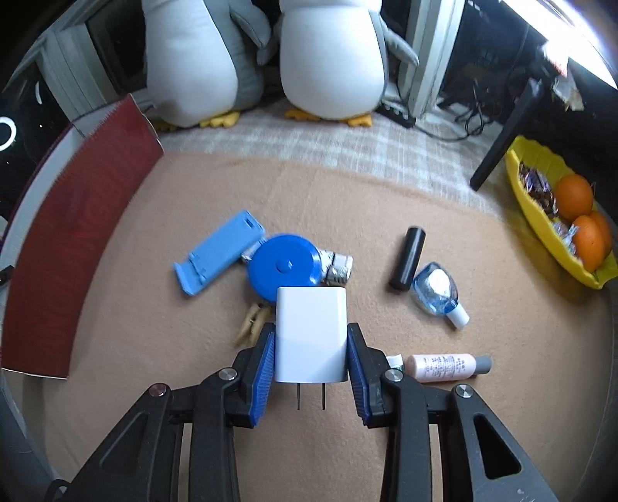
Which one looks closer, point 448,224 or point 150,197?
point 448,224

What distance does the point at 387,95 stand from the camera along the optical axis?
263 mm

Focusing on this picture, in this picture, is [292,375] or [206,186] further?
[206,186]

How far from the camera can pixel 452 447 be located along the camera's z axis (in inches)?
1.84

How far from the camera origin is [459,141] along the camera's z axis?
9.56 inches

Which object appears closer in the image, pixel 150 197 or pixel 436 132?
pixel 150 197

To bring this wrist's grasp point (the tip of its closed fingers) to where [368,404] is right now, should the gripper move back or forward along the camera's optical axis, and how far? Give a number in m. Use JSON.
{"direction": "back", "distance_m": 0.063}

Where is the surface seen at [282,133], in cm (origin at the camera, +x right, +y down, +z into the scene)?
(-3.2, -15.5, 24.4)

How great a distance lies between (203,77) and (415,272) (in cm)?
30.1

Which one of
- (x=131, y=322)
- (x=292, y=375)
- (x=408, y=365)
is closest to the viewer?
(x=292, y=375)

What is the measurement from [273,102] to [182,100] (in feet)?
0.419

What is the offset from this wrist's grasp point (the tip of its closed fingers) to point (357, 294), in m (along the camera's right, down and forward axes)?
(0.034, -0.017, 0.044)

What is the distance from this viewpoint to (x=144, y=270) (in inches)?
7.25

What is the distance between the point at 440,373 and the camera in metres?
0.131

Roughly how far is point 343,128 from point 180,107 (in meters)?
0.208

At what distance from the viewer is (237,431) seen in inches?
5.41

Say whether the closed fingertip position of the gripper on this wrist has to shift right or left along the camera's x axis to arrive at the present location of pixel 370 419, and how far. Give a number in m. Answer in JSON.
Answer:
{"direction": "right", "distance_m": 0.018}

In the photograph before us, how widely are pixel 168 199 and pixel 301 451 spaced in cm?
26.1

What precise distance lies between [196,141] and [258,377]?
291mm

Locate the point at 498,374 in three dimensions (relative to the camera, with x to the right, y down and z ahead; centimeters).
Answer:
(16.2, 9.2, 14.2)

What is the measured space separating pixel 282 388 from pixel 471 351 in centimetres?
15.0

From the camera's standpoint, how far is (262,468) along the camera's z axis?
0.126 meters

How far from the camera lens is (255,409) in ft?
0.217

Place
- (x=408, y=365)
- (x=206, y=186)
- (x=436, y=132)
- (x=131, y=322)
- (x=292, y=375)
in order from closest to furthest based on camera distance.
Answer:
(x=292, y=375) → (x=408, y=365) → (x=131, y=322) → (x=206, y=186) → (x=436, y=132)

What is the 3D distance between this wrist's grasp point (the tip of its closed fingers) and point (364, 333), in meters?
0.051

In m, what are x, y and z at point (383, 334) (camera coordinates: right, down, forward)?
(0.053, 0.048, 0.162)

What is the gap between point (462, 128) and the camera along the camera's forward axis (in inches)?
9.77
